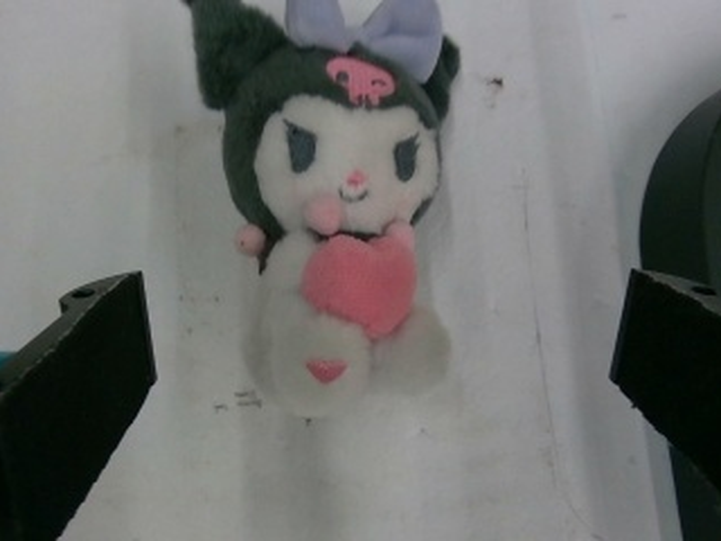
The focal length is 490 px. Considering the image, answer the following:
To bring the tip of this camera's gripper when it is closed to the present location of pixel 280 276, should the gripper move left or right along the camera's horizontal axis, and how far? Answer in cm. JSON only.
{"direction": "left", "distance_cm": 2.1}

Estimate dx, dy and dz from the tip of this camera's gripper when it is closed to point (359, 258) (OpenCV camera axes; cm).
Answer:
(-0.2, -0.9, 0.2)

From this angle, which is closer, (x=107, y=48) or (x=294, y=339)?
(x=294, y=339)

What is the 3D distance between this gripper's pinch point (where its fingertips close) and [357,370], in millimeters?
17

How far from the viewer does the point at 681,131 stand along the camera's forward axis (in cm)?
17.9

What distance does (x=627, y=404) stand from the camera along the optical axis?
170 millimetres

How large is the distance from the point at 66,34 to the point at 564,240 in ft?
0.655

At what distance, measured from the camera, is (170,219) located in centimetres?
16.9

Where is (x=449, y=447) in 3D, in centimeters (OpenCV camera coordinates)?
(2.9, 5.8, 16.3)

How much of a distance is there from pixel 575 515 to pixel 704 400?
4.18 inches

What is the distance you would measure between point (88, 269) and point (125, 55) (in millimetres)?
82

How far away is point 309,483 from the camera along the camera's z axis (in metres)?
0.158

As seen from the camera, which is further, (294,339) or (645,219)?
(645,219)

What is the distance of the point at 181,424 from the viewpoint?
158 mm

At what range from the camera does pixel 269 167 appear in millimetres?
122

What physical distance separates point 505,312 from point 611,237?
0.047m

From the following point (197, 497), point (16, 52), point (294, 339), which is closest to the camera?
point (294, 339)

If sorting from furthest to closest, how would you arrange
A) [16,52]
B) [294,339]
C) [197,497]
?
1. [16,52]
2. [197,497]
3. [294,339]

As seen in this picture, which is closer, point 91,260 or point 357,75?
point 357,75

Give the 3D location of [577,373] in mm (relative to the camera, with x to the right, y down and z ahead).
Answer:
(73, 35, 170)

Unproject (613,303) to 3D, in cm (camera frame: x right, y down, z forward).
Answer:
(8.7, 1.1, 17.5)

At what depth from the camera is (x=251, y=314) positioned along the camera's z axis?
0.165 metres

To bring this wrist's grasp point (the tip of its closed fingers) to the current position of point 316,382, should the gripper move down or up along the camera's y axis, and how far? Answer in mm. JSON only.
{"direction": "down", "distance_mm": 19}

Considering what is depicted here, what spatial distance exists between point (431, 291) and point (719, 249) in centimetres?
10.3

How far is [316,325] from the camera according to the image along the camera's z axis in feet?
0.365

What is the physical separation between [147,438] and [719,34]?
25.4cm

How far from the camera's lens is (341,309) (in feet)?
0.367
